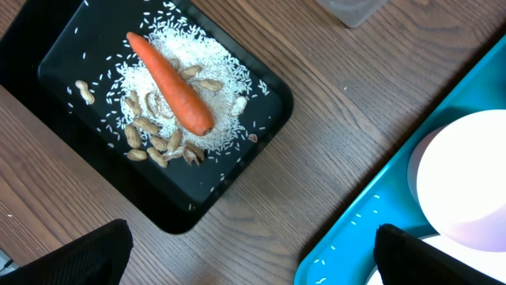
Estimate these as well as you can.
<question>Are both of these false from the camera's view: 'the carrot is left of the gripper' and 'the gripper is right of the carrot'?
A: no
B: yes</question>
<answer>A</answer>
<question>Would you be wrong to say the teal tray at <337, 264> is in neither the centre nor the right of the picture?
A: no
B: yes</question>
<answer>B</answer>
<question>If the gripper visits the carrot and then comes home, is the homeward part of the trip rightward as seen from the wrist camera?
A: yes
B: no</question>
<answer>A</answer>
